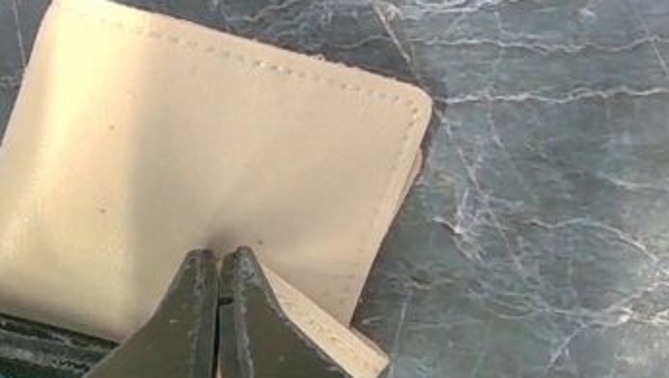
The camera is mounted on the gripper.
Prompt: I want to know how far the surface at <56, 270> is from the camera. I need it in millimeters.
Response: I'd estimate 138 mm.

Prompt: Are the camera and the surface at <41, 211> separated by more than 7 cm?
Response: yep

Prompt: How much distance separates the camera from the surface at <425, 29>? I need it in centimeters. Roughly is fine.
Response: 16 cm, roughly.

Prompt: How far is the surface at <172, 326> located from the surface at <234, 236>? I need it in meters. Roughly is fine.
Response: My estimate is 0.05 m.

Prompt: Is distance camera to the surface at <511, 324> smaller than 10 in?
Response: yep

